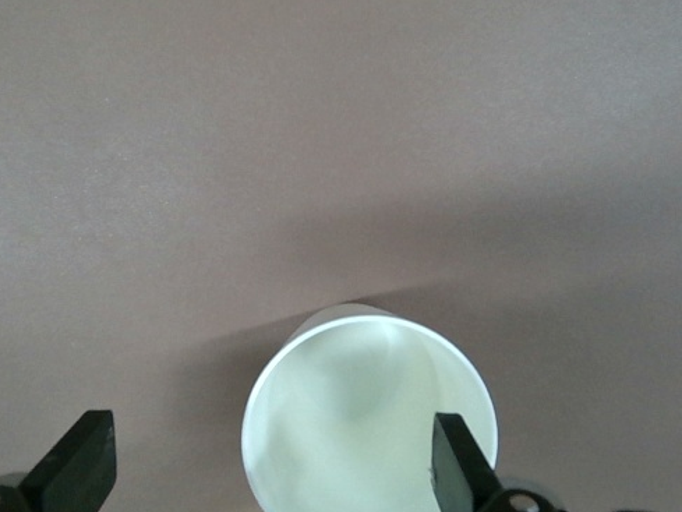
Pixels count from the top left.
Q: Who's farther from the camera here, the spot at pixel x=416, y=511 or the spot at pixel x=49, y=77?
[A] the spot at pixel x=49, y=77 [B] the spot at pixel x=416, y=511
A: [A] the spot at pixel x=49, y=77
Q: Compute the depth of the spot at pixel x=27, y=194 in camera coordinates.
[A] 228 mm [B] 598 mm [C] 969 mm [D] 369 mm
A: [A] 228 mm
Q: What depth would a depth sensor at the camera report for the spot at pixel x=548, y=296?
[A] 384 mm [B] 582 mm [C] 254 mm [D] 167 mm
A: [C] 254 mm
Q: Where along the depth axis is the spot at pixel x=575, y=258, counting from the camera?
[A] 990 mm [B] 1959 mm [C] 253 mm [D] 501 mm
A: [C] 253 mm
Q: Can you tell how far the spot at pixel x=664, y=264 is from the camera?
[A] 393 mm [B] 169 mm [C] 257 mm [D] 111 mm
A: [C] 257 mm
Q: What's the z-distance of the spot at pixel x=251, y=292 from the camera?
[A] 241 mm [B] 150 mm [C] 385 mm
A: [A] 241 mm
